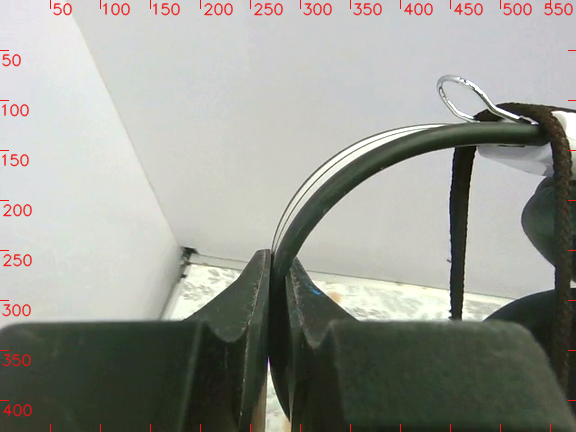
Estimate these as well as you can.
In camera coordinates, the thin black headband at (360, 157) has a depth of 116 mm.
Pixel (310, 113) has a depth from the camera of 445 mm.
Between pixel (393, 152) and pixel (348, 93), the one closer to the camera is pixel (393, 152).
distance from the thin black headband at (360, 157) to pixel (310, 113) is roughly 348 mm
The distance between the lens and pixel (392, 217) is 550 mm.
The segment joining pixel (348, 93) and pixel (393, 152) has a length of 331 mm.
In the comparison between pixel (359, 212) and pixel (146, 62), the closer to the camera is pixel (146, 62).
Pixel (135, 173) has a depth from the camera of 547 mm.
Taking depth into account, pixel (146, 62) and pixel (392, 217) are 407 mm apart.
